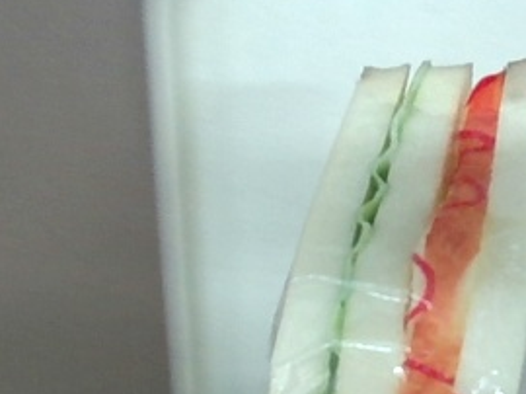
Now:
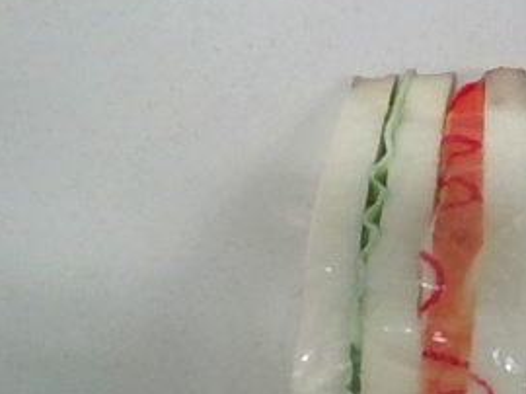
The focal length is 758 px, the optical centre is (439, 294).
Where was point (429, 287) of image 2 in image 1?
moved
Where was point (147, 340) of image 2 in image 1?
hidden
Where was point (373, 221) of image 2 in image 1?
moved
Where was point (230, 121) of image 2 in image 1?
hidden
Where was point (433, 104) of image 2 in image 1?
moved
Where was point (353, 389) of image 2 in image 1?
moved
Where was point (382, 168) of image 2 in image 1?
moved
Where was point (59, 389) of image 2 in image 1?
out of view
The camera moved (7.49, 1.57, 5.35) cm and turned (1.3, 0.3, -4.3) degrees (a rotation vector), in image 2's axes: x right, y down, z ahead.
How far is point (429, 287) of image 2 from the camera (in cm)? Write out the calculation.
Match in image 1: it moved, so can't triangulate
Depth ≈ 14.8 cm
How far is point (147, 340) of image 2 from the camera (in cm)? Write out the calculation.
Match in image 1: hidden, so can't triangulate
Depth ≈ 22.4 cm
